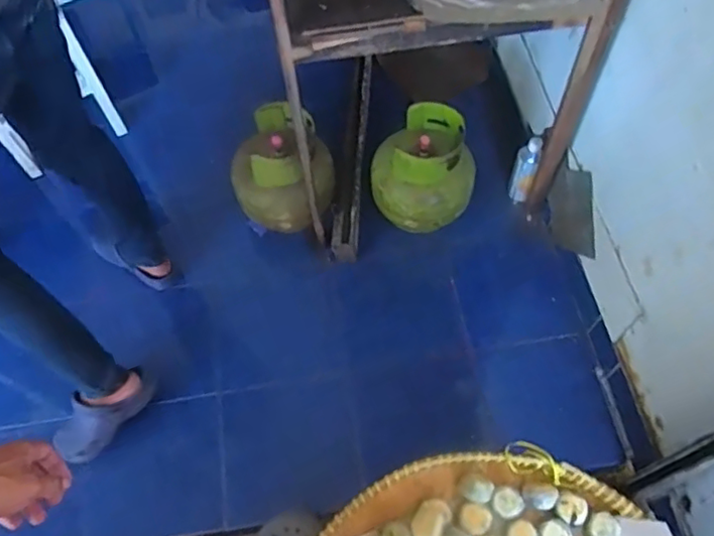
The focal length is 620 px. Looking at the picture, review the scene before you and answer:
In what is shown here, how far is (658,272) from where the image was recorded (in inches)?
44.83

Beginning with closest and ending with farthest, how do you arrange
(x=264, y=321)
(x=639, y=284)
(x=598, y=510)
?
(x=598, y=510) → (x=639, y=284) → (x=264, y=321)

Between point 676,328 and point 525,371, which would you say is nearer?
point 676,328

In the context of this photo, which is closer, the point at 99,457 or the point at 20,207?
the point at 99,457

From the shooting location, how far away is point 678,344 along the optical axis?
1115 millimetres

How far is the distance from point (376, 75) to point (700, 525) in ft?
4.55

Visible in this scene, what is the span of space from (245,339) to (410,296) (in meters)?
0.41

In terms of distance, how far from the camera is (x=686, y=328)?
3.548ft

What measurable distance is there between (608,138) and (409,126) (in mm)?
437

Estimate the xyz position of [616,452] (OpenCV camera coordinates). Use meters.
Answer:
(0.560, 0.399, 1.336)

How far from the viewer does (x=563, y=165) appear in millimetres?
1421

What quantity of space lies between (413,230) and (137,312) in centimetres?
72.2

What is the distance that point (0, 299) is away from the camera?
3.638 feet

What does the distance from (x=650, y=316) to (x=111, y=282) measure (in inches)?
49.38

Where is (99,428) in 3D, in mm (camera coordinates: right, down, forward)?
(-533, 333, 1282)

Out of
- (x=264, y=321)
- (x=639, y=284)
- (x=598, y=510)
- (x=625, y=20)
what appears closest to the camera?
(x=598, y=510)

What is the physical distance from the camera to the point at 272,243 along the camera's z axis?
1617 mm

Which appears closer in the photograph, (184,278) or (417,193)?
(417,193)

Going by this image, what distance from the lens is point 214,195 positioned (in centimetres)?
170.6

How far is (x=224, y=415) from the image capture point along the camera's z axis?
4.604ft

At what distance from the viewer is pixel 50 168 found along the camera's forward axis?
1.66m

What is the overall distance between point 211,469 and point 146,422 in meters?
0.18

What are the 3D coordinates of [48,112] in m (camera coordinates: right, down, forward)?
(-0.613, -0.310, 1.232)
